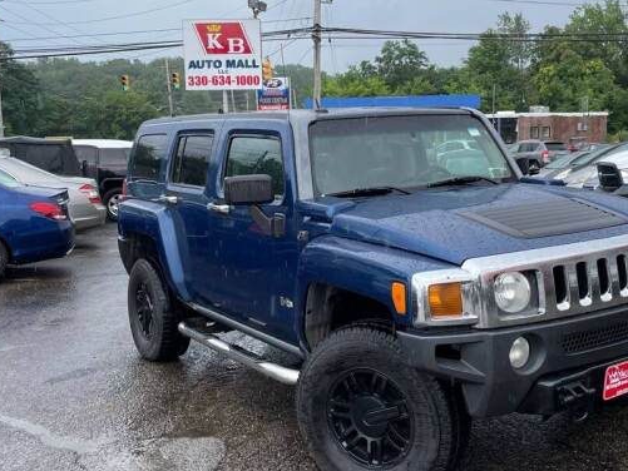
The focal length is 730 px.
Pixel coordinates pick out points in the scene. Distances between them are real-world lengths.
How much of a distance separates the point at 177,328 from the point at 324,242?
228 centimetres

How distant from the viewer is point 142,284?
5.81m

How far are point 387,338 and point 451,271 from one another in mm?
443

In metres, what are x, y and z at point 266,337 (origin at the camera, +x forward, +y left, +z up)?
(4.27, 0.27, -0.58)

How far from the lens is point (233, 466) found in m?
3.87

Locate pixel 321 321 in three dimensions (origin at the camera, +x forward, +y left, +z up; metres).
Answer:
(3.72, -0.04, -0.43)

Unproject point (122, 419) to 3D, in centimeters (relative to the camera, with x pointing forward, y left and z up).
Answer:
(467, 116, -112)

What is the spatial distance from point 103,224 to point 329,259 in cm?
1211

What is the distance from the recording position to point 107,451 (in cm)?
420

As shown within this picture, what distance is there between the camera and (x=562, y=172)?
1281cm

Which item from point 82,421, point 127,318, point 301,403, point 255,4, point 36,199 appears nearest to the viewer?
point 301,403

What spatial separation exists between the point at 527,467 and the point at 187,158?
2.98 m

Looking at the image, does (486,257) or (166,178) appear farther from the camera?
(166,178)

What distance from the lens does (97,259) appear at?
1111cm

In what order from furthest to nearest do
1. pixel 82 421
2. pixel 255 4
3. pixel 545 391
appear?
1. pixel 255 4
2. pixel 82 421
3. pixel 545 391

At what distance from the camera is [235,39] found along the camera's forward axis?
1941cm

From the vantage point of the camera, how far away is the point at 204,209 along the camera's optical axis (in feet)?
15.5

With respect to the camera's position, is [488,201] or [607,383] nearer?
[607,383]

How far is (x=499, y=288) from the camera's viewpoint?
9.51 feet

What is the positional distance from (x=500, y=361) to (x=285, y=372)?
4.48 ft

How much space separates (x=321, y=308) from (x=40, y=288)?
6199 mm

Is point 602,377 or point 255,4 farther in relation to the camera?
point 255,4

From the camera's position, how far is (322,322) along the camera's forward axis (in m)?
3.72
